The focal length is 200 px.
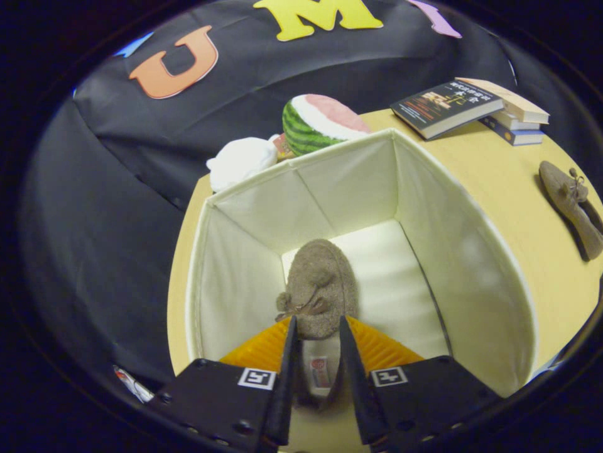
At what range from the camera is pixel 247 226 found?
233 millimetres

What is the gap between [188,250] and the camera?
1.462 feet

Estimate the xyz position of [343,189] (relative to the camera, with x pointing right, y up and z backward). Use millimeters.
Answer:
(43, 44, -203)

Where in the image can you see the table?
(506, 189)

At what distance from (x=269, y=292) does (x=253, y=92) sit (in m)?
0.621

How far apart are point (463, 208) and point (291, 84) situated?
0.623m

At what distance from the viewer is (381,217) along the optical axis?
0.831ft

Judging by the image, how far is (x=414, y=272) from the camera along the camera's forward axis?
0.211 m

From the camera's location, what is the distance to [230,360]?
3.10 inches

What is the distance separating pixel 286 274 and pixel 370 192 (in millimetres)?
169

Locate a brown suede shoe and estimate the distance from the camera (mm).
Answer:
(321,286), 182 mm

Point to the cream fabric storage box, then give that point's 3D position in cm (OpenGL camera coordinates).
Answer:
(468, 251), at (10.4, -1.8, -9.4)

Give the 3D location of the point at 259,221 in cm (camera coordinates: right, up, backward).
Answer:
(-4.9, 0.7, -22.9)

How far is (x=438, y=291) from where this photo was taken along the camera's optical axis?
168mm

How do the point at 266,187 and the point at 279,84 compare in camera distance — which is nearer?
the point at 266,187

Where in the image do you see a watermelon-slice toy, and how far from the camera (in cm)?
[318, 123], 27.8 cm

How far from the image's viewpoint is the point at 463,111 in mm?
242

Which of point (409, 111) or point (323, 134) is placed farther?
point (409, 111)

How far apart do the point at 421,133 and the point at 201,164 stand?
0.721 m

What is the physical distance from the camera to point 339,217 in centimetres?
24.4

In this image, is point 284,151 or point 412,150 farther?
point 284,151
